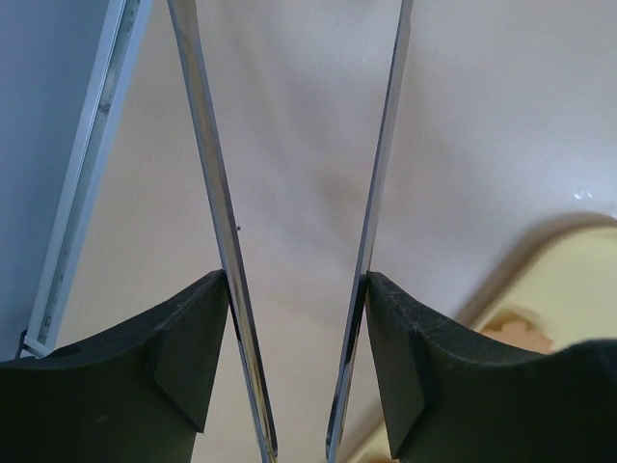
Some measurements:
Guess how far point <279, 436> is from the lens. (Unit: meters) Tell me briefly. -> The range from the camera to point <279, 436> is 0.285 meters.
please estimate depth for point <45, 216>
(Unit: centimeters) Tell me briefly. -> Point <45, 216> has a depth from the camera of 28.6 centimeters.
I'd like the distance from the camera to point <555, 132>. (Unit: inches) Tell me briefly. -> Seen from the camera, point <555, 132> lies at a depth of 7.1 inches.
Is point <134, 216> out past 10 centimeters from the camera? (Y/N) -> Y
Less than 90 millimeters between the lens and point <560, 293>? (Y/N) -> N
